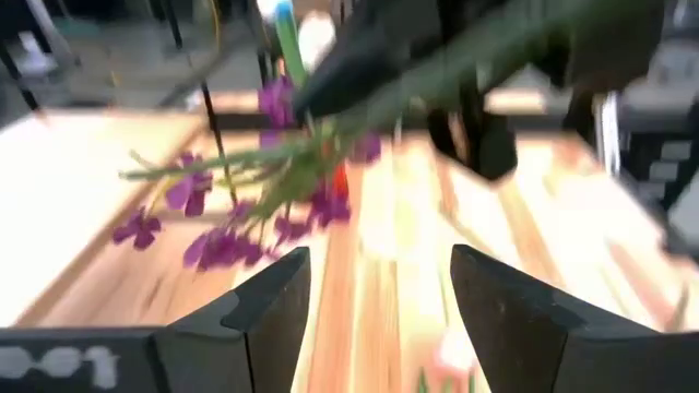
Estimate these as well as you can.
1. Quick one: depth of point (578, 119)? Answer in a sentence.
The image puts point (578, 119) at a depth of 59.5 centimeters.
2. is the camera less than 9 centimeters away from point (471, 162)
no
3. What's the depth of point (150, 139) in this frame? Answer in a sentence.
In camera coordinates, point (150, 139) has a depth of 33.4 centimeters.
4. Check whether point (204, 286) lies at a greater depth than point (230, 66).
no
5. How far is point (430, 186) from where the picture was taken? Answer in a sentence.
The distance between the lens and point (430, 186) is 51.0 centimeters.
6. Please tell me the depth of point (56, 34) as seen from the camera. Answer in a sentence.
Relative to the camera, point (56, 34) sits at a depth of 364.7 centimeters.
